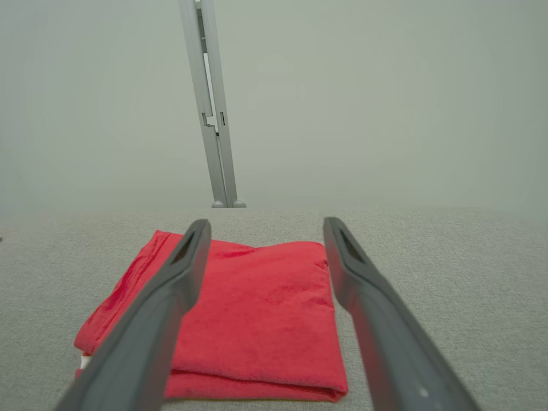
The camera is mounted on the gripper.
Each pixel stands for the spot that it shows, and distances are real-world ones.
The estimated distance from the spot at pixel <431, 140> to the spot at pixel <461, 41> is 229 mm.
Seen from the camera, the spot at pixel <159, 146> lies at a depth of 804 mm.
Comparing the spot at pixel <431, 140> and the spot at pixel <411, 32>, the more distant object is the spot at pixel <431, 140>.
